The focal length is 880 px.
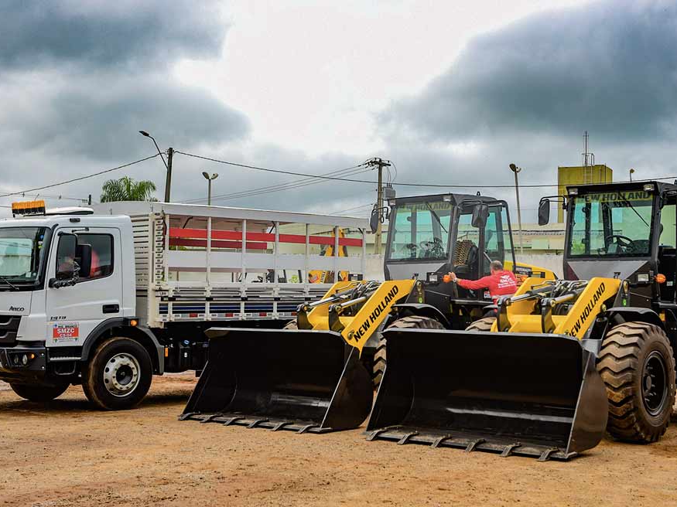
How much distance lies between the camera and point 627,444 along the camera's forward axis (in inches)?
355

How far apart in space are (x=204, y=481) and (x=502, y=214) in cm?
741

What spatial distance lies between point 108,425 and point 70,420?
2.87ft

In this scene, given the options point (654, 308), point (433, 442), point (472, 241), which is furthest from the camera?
point (472, 241)

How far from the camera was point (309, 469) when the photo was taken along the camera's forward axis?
7.64 meters

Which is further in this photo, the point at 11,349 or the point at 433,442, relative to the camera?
the point at 11,349

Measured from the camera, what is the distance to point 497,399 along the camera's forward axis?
353 inches

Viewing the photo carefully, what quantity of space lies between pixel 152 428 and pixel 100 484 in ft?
10.4

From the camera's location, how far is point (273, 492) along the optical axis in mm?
6761

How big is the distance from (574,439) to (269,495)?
9.62ft

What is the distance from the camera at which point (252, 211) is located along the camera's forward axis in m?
13.7

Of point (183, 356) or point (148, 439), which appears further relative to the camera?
point (183, 356)

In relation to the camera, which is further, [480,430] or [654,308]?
[654,308]

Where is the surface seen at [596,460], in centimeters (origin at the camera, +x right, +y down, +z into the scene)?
(236, 190, 801)

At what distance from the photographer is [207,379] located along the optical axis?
11016 millimetres

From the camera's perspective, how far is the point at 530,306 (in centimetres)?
994

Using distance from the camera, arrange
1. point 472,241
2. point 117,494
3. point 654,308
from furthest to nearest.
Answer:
point 472,241, point 654,308, point 117,494

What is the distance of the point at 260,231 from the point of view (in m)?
14.0

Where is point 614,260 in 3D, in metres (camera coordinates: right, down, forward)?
(3.43, 0.08, 10.85)

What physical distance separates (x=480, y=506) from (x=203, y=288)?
7.57 m

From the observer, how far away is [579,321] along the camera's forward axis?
9232 millimetres

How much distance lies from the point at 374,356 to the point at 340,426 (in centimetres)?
165

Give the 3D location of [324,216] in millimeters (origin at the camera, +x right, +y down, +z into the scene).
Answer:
(-231, -610, 14567)
